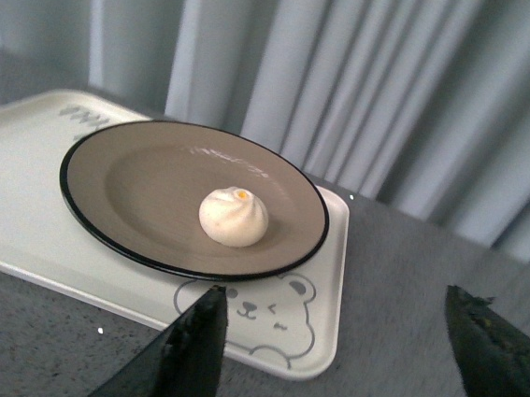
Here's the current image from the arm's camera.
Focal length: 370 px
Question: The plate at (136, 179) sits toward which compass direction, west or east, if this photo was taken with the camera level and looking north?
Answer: west

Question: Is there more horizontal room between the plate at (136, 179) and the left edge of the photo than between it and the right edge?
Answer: no

